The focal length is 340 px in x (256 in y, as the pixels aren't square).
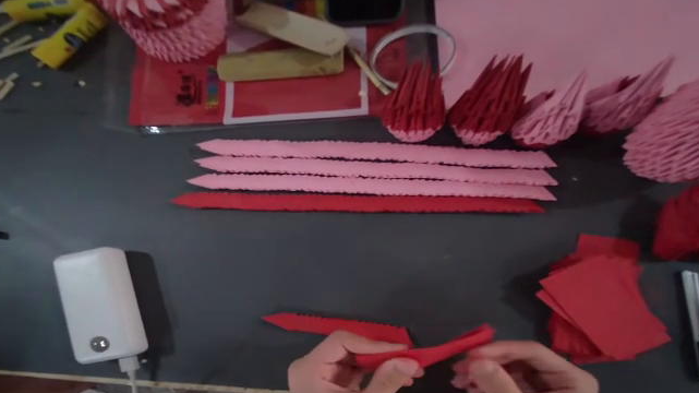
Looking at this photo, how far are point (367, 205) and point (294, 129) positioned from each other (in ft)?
0.435

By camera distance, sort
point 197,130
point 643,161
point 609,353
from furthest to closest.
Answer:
point 197,130
point 643,161
point 609,353

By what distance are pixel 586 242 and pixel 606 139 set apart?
13.0cm

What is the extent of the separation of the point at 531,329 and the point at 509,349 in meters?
0.099

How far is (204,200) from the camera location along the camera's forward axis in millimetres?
374

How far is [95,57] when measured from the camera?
0.457 metres

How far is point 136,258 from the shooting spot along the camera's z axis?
0.355 metres

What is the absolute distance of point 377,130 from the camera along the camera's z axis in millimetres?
387

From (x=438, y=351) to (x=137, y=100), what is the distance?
46.0 cm

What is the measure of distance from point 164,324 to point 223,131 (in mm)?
283

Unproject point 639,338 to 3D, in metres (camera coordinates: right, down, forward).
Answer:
(0.249, 0.159, 0.276)

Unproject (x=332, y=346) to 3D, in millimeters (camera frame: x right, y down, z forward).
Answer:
(-12, 138, 215)

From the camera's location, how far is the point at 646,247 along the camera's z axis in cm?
32.3

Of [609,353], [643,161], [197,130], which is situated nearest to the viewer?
[609,353]

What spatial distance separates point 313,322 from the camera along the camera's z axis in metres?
0.309

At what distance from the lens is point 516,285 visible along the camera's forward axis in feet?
1.030

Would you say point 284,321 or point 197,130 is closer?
point 284,321

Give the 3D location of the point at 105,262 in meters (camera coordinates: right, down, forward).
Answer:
(-0.252, 0.087, 0.332)

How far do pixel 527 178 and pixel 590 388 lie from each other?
237 millimetres

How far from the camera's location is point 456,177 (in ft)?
1.180

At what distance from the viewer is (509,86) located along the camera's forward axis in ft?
0.996
